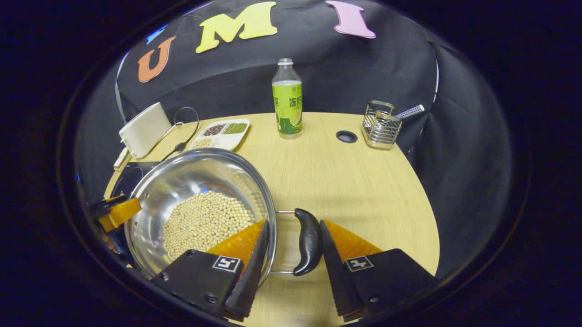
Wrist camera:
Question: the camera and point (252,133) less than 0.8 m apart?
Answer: Yes.

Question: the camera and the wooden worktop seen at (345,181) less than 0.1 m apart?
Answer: No.

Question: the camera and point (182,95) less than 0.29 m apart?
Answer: No.

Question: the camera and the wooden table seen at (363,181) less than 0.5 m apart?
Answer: Yes.

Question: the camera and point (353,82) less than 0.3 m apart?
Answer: No.

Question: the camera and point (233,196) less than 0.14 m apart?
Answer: No.

